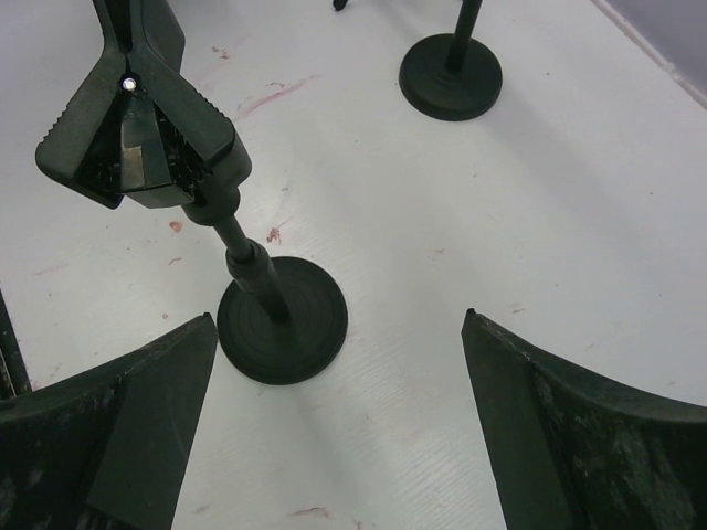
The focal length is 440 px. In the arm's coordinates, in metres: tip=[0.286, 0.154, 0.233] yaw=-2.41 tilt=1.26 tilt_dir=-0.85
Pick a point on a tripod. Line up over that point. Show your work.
Tripod: at (136, 135)
Spot straight below the gripper: (340, 393)
Gap right in the image ≈ -0.055 m
Gap up in the image ≈ 0.040 m
Image right, in the arm's axes = (cos(yaw), sin(yaw)) = (cos(-2.41), sin(-2.41)) = (-0.744, -0.668)
Image up, in the arm's axes = (-sin(yaw), cos(yaw)) = (0.668, -0.744)
Move = gap right × image right + gap up × image up = -0.055 × (-0.744, -0.668) + 0.040 × (0.668, -0.744) = (0.068, 0.007) m
Target = tip + move = (0.286, 0.154) + (0.068, 0.007) = (0.354, 0.161) m
Distance to move = √(0.068² + 0.007²) = 0.068 m
Already lined up (within 0.02 m)? 0.068 ≥ 0.02, so no
